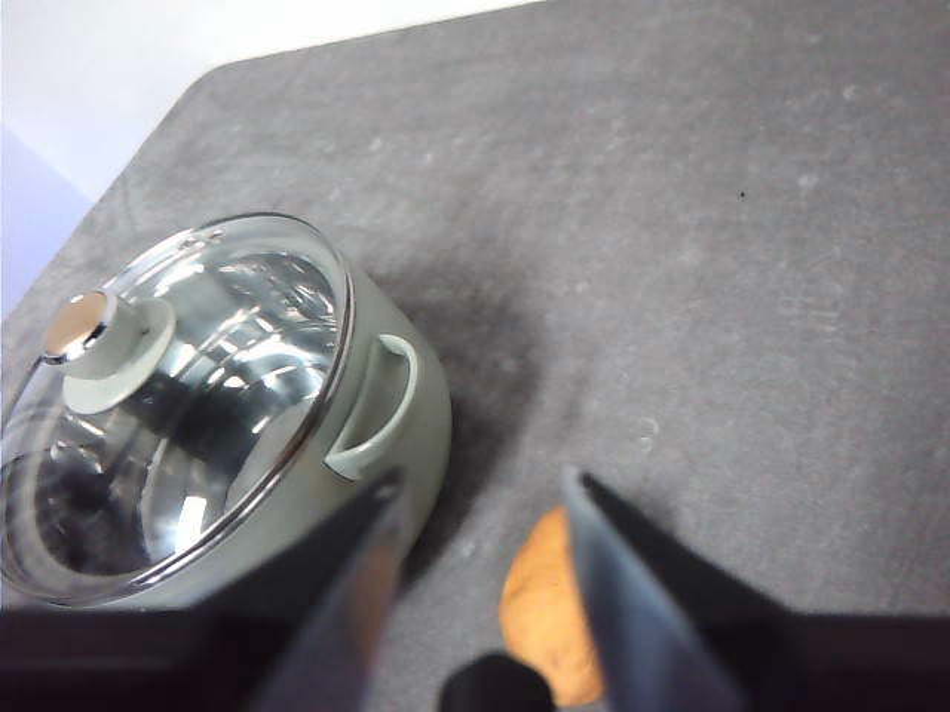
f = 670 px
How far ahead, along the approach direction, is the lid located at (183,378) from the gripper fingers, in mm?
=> 294 mm
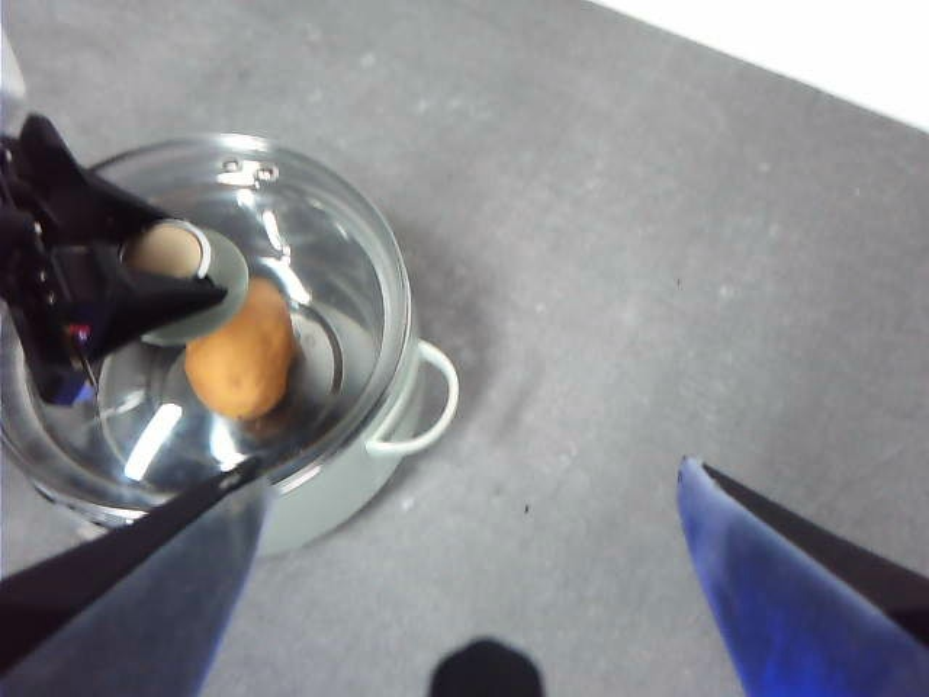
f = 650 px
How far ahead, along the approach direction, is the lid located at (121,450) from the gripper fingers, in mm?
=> 258 mm
